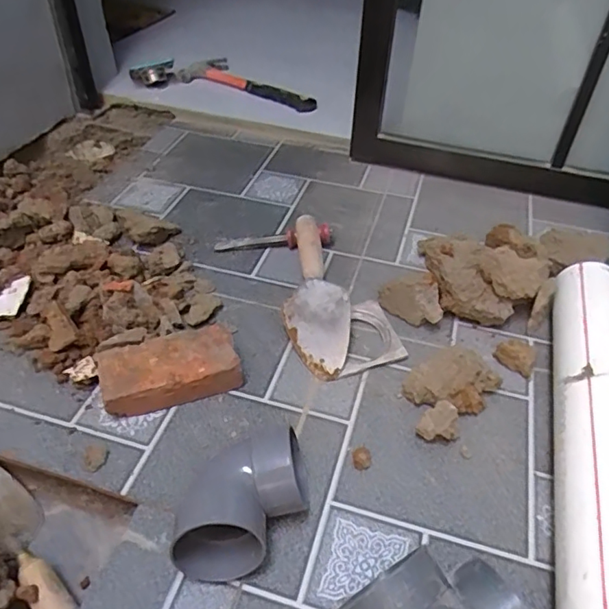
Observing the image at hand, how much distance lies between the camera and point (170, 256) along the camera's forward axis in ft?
2.51

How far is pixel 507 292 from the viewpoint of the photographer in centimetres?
69.5

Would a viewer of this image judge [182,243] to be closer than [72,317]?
No

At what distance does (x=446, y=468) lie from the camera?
57.1cm

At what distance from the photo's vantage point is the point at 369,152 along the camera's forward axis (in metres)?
1.04

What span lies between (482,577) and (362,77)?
81.9cm

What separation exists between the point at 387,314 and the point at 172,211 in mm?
417

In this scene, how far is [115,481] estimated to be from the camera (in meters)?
0.56

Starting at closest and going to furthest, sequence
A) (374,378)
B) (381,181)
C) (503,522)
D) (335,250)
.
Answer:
(503,522) < (374,378) < (335,250) < (381,181)

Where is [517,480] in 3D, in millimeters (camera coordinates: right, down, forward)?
(229, 189, 567)

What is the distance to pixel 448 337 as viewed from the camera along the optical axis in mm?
713

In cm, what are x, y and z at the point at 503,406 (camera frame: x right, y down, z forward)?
(23.8, 12.2, 63.1)

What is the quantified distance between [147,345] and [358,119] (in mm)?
609

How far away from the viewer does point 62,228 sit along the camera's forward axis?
0.81 metres

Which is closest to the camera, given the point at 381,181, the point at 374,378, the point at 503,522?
the point at 503,522

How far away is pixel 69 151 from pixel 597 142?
1016 millimetres

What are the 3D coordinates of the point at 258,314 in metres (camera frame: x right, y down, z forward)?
(-0.063, 0.014, 0.736)

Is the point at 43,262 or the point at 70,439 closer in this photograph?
the point at 70,439

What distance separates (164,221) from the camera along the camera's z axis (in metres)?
0.85

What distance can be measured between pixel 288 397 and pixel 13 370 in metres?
0.34

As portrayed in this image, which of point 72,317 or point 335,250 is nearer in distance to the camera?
point 72,317

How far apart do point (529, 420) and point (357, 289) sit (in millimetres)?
292

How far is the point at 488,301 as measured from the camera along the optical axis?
2.294ft
